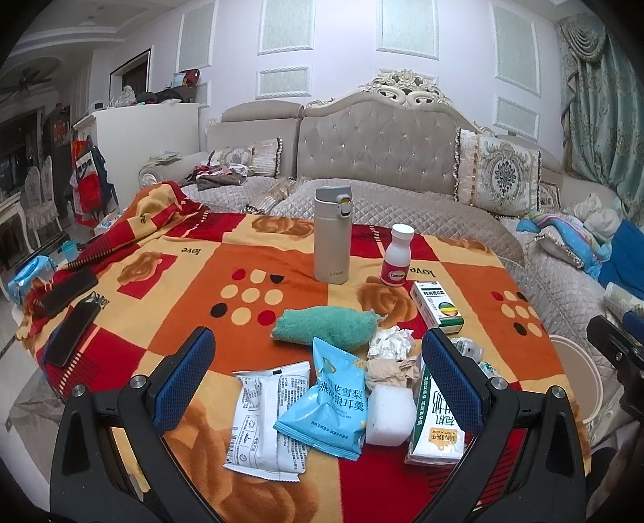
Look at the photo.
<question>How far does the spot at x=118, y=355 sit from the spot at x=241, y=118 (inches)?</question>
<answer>79.3 in</answer>
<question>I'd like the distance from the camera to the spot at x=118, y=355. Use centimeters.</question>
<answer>25.9 cm</answer>
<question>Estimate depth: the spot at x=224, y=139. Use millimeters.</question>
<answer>1784 mm</answer>
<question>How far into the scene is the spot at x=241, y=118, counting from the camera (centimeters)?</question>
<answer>172.9 cm</answer>
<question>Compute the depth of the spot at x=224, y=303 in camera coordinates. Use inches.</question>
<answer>15.1 in</answer>
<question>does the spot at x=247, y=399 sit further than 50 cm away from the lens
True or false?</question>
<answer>False</answer>
